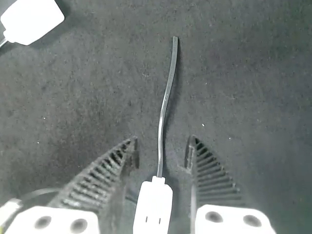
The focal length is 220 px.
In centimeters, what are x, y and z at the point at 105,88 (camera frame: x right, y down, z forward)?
(-4.6, -2.5, 21.1)

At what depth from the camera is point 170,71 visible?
7.93 inches

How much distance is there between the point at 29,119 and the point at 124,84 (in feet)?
0.34

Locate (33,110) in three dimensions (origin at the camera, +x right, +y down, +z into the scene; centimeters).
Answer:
(-12.0, -0.3, 22.3)

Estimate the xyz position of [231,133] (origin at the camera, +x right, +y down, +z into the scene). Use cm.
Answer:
(7.1, 1.8, 20.2)

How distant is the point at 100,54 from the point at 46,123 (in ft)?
0.29

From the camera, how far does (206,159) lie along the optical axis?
0.355 feet

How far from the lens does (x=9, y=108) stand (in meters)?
0.23

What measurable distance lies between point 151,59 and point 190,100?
0.05 m

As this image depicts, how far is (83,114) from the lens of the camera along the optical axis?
217 mm

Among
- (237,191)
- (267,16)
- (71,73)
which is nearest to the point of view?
(237,191)

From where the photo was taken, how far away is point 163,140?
0.690 ft

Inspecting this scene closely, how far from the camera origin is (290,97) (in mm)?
192

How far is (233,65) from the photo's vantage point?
195mm

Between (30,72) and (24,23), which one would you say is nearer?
(24,23)

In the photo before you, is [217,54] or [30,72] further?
[30,72]

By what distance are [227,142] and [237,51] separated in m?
0.08

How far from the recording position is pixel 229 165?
8.06 inches

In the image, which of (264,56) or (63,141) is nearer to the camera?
(264,56)

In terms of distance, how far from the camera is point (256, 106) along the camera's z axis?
0.20m

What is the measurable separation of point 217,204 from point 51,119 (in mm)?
190

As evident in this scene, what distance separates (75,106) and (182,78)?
0.350 ft

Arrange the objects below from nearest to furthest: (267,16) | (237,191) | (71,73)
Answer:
(237,191) < (267,16) < (71,73)
